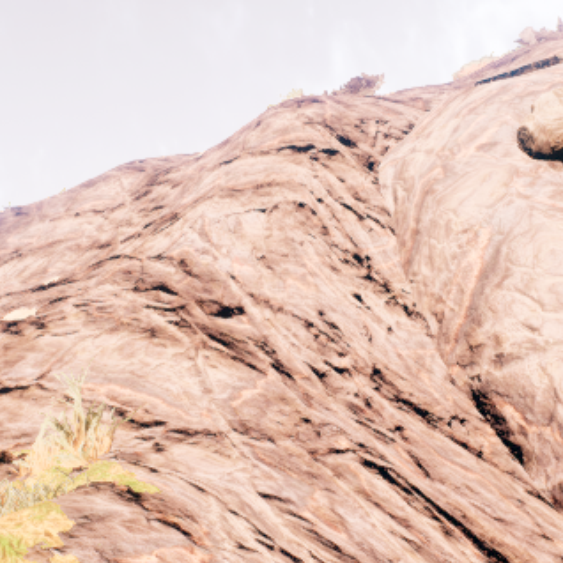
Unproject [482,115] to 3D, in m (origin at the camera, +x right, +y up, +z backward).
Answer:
(1.72, 1.43, -4.75)

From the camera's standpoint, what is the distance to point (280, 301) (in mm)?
4188

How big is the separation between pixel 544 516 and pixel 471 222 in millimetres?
1931

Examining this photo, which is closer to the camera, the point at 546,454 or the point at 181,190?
the point at 546,454

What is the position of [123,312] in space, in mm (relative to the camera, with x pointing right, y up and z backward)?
(-1089, -197, -3930)

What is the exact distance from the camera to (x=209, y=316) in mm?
3936

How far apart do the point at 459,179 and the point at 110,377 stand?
9.44ft

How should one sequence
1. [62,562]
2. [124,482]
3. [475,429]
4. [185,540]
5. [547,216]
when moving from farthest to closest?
[547,216] → [475,429] → [124,482] → [185,540] → [62,562]

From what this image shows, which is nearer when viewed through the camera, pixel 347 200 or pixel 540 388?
pixel 540 388

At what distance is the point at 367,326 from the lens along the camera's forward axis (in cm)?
408

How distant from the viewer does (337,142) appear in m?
5.90

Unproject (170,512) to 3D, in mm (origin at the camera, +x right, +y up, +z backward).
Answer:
(-282, -583, -1500)

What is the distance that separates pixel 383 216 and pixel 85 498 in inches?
154

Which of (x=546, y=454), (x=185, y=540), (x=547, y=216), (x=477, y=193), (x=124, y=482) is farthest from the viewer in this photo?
(x=477, y=193)

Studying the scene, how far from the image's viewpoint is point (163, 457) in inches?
88.7

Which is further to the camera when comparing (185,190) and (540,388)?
(185,190)

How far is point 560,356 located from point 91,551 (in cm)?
275

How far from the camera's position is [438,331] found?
4051mm

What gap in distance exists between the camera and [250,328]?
393 cm

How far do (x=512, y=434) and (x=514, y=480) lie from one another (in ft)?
1.07

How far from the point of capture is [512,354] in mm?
3452

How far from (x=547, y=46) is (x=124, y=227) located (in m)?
6.51

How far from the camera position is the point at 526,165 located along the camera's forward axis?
4168 millimetres
